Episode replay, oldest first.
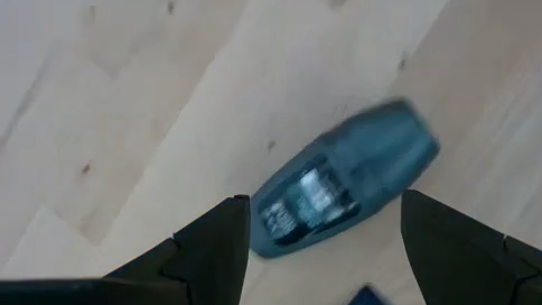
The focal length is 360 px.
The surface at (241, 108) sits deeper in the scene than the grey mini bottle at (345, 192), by 1.8 inches.
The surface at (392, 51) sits 7.5 inches from the camera.
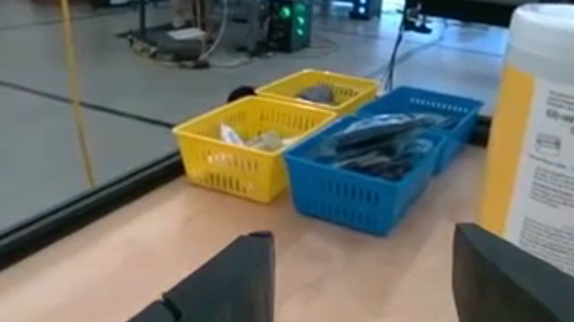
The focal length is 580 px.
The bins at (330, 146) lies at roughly 22.0 inches from the camera.
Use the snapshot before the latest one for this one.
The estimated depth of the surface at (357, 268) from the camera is 7.8 inches.
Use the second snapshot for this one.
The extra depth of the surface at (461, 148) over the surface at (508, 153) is 15.8 inches.
